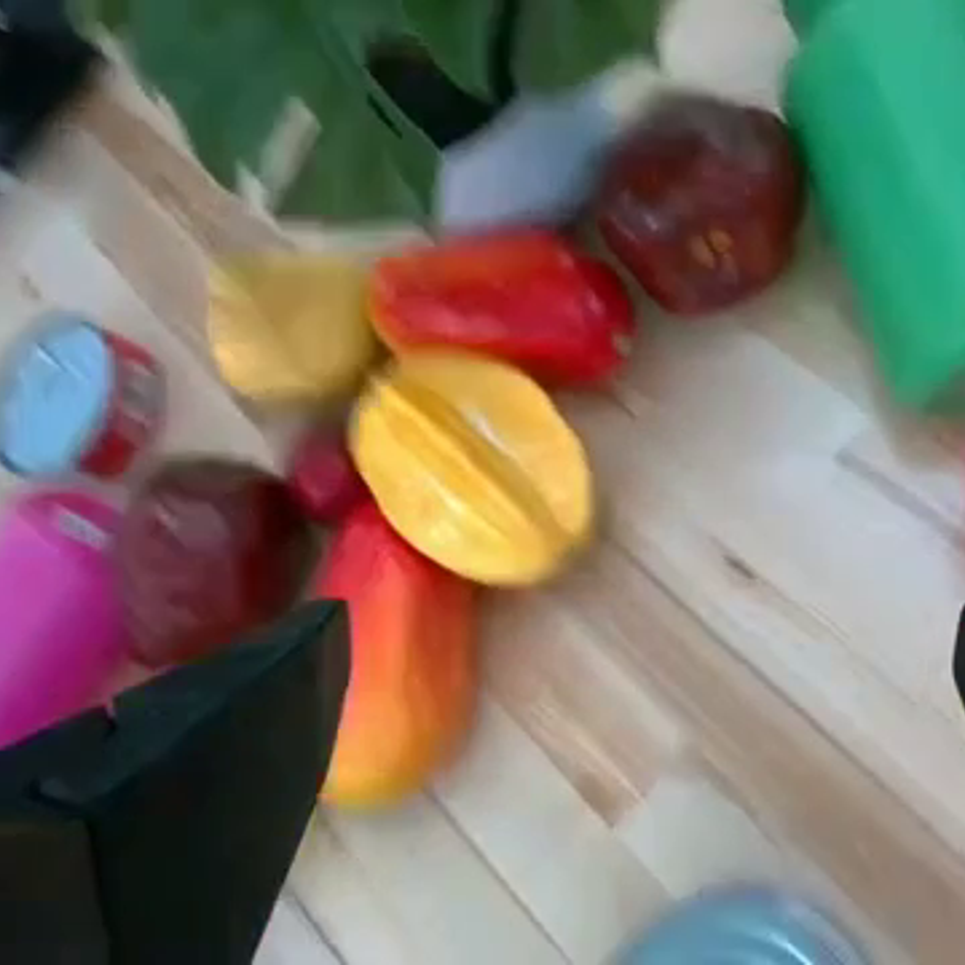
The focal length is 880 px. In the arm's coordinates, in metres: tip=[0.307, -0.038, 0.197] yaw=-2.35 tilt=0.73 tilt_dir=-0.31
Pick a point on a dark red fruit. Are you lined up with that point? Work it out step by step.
Dark red fruit: pixel (700, 194)
Spot straight below the gripper: (836, 700)
Error right in the image ≈ -0.025 m
Error up in the image ≈ 0.165 m
Image right, in the arm's axes = (cos(yaw), sin(yaw)) = (cos(-2.35), sin(-2.35)) = (-0.703, -0.711)
Image up, in the arm's axes = (-sin(yaw), cos(yaw)) = (0.711, -0.703)
Move = error right · image right + error up · image up = -0.025 · (-0.703, -0.711) + 0.165 · (0.711, -0.703) = (0.135, -0.098) m
Target = tip + move = (0.307, -0.038) + (0.135, -0.098) = (0.442, -0.136) m
Length of the move = √(0.135² + (-0.098)²) = 0.167 m
Lined up (within 0.02 m)? 0.167 ≥ 0.02, so no
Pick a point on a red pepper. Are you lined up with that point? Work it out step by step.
Red pepper: pixel (507, 301)
Spot straight below the gripper: (836, 700)
Error right in the image ≈ -0.102 m
Error up in the image ≈ 0.145 m
Image right, in the arm's axes = (cos(yaw), sin(yaw)) = (cos(-2.35), sin(-2.35)) = (-0.703, -0.711)
Image up, in the arm's axes = (-sin(yaw), cos(yaw)) = (0.711, -0.703)
Move = error right · image right + error up · image up = -0.102 · (-0.703, -0.711) + 0.145 · (0.711, -0.703) = (0.175, -0.029) m
Target = tip + move = (0.307, -0.038) + (0.175, -0.029) = (0.482, -0.067) m
Length of the move = √(0.175² + (-0.029)²) = 0.177 m
Lined up (within 0.02 m)? 0.177 ≥ 0.02, so no
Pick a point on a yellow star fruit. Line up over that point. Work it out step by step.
Yellow star fruit: pixel (473, 465)
Spot straight below the gripper: (836, 700)
Error right in the image ≈ -0.111 m
Error up in the image ≈ 0.080 m
Image right, in the arm's axes = (cos(yaw), sin(yaw)) = (cos(-2.35), sin(-2.35)) = (-0.703, -0.711)
Image up, in the arm's axes = (-sin(yaw), cos(yaw)) = (0.711, -0.703)
Move = error right · image right + error up · image up = -0.111 · (-0.703, -0.711) + 0.080 · (0.711, -0.703) = (0.135, 0.023) m
Target = tip + move = (0.307, -0.038) + (0.135, 0.023) = (0.442, -0.015) m
Length of the move = √(0.135² + 0.023²) = 0.137 m
Lined up already (within 0.02 m)? 0.137 ≥ 0.02, so no
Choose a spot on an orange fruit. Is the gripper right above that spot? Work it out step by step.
Orange fruit: pixel (400, 658)
Spot straight below the gripper: (836, 700)
Error right in the image ≈ -0.146 m
Error up in the image ≈ 0.015 m
Image right, in the arm's axes = (cos(yaw), sin(yaw)) = (cos(-2.35), sin(-2.35)) = (-0.703, -0.711)
Image up, in the arm's axes = (-sin(yaw), cos(yaw)) = (0.711, -0.703)
Move = error right · image right + error up · image up = -0.146 · (-0.703, -0.711) + 0.015 · (0.711, -0.703) = (0.113, 0.093) m
Target = tip + move = (0.307, -0.038) + (0.113, 0.093) = (0.420, 0.055) m
Length of the move = √(0.113² + 0.093²) = 0.146 m
Lined up (within 0.02 m)? 0.146 ≥ 0.02, so no
